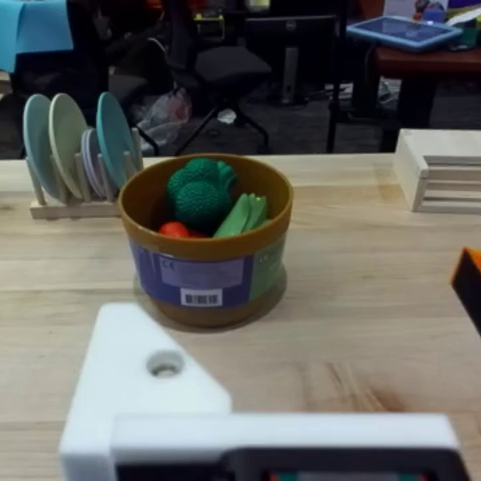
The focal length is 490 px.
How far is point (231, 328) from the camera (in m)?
0.404
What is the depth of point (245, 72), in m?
2.346
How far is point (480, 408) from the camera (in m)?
0.338
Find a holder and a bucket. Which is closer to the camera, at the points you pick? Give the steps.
Holder: at (78, 209), depth ≈ 54.1 cm
Bucket: at (209, 273), depth ≈ 35.6 cm
Depths: 35.6 < 54.1
Answer: bucket
